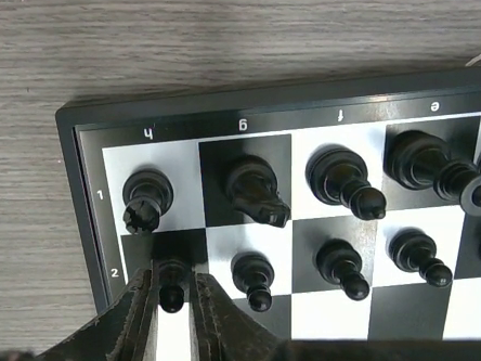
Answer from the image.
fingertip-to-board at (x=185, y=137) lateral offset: Right by 0.4 cm.
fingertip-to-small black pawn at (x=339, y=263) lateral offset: Right by 5.8 cm.
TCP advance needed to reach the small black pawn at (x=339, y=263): 0.5 cm.
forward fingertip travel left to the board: 3.2 cm.
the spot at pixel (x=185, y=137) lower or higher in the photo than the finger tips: Higher.
